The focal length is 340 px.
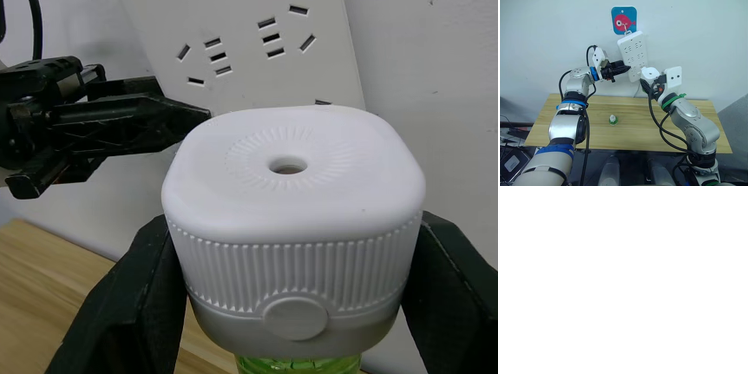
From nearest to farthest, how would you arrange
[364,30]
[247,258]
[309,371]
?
[247,258], [309,371], [364,30]

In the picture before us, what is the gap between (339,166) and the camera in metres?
0.073

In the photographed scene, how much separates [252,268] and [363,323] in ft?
0.093

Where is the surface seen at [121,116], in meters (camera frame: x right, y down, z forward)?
(-0.057, -0.031, 0.151)

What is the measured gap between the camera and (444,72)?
166mm

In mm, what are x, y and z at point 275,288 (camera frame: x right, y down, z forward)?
(5, 20, 65)

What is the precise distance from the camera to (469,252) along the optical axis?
0.067 m

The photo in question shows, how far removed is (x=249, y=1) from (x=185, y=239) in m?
0.101

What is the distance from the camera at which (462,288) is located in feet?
0.202

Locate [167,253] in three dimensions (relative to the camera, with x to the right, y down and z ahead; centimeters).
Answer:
(-1.7, 1.5, 7.4)

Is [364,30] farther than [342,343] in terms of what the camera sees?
Yes

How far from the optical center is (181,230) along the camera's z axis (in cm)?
6.7

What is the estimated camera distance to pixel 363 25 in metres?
0.169

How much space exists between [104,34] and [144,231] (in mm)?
230

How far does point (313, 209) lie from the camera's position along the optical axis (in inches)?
2.42

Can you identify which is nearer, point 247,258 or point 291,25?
point 247,258

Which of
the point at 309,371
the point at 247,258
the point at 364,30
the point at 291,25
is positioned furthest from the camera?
the point at 364,30

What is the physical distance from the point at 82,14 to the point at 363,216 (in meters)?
0.277

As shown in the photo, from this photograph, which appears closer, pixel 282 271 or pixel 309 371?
pixel 282 271

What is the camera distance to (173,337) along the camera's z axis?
0.242 feet

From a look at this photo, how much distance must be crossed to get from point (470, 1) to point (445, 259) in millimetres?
139

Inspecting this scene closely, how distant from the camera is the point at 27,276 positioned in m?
0.438
